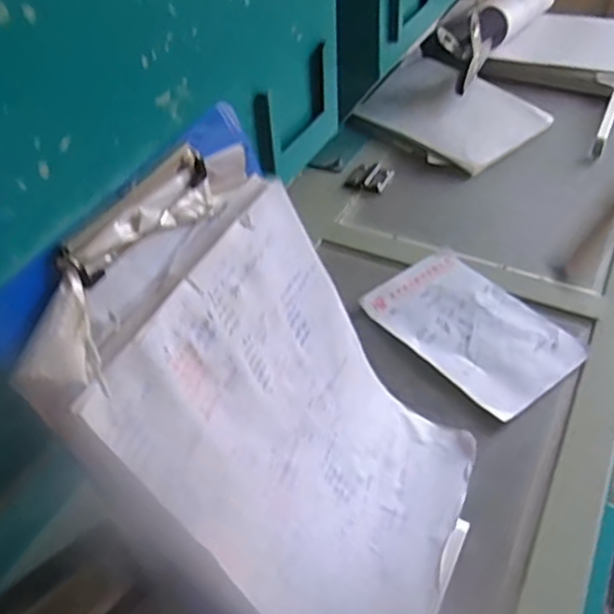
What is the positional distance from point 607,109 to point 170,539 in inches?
33.18

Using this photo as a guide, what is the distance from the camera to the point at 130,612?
1.461 ft

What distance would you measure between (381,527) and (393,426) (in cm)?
8.1

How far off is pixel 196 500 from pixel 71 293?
0.443ft

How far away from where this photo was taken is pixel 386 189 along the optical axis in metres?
0.82

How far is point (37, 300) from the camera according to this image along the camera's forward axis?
0.31 m

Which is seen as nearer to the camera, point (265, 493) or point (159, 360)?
point (159, 360)

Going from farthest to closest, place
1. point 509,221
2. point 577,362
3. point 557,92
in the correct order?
point 557,92, point 509,221, point 577,362

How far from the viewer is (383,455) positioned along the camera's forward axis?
0.51m

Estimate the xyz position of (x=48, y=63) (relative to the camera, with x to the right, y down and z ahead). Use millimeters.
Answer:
(-119, -111, 285)

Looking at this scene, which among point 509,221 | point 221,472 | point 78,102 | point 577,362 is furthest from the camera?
point 509,221

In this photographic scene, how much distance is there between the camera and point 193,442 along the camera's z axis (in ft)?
1.22

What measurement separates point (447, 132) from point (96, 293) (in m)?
0.67

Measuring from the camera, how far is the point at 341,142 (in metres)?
0.89

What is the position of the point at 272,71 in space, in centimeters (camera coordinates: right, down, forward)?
(-2.5, -17.1, 46.2)

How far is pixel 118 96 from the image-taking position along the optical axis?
33.4 centimetres

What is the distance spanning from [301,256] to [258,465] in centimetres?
14.3

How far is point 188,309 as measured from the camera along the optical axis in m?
0.38

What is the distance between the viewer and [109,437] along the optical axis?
32.4cm

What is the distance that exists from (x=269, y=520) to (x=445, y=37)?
75.8 centimetres

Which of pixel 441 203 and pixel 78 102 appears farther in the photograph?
pixel 441 203

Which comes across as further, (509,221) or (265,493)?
(509,221)

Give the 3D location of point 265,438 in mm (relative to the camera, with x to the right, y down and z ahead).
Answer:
(-27, 82, 421)
